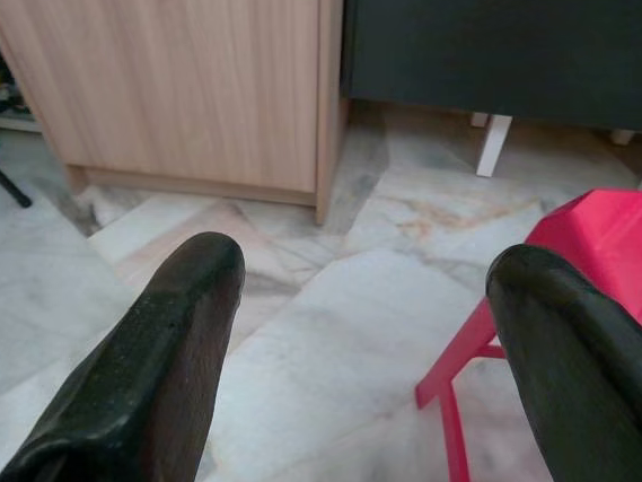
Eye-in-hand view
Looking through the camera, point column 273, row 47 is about 72.0 centimeters away.
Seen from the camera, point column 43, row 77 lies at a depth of 82.1 centimeters.
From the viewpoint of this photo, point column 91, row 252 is 89.7 centimeters away.
